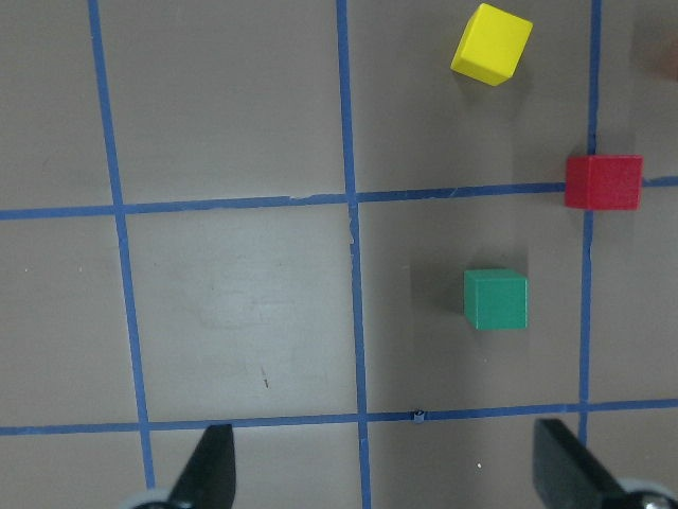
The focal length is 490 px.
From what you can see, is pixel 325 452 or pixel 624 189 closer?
pixel 624 189

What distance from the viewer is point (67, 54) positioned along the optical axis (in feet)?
1.569

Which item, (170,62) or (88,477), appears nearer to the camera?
(170,62)

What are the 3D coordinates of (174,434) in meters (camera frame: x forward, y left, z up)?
(0.544, 0.186, -0.197)

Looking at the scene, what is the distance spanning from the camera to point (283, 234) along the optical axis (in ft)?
1.663

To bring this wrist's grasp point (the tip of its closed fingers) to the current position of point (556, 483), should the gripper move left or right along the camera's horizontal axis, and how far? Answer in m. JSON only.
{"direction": "right", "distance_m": 0.044}

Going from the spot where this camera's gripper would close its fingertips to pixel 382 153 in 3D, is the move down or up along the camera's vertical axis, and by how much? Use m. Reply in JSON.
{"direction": "up", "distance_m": 0.161}

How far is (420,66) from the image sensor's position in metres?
0.478

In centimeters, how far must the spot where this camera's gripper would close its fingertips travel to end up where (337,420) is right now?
40.0

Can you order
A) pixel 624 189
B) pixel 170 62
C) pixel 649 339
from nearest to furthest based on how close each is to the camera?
pixel 624 189 < pixel 170 62 < pixel 649 339

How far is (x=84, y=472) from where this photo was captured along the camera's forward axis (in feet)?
1.811

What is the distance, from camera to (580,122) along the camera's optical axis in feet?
1.597

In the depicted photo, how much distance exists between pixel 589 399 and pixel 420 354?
0.192m

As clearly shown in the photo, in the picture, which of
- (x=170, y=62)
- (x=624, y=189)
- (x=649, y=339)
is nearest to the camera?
(x=624, y=189)

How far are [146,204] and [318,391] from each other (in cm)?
26.8

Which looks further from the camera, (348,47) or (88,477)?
(88,477)

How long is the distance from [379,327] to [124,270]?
27.5cm

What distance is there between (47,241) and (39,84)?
0.156 m

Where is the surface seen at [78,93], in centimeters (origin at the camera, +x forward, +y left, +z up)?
(48.4, 26.0, 16.1)

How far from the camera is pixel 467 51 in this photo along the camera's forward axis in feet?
1.409

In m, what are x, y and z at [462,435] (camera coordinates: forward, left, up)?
(0.542, -0.133, -0.197)

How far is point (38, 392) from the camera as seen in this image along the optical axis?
537 mm

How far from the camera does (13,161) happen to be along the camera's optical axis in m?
0.496

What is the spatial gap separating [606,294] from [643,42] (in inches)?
9.85

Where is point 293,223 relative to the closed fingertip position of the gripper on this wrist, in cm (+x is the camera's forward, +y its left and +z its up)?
(34.5, 6.2, 9.2)

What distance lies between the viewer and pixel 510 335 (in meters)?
0.523

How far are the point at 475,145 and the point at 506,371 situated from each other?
0.242 m
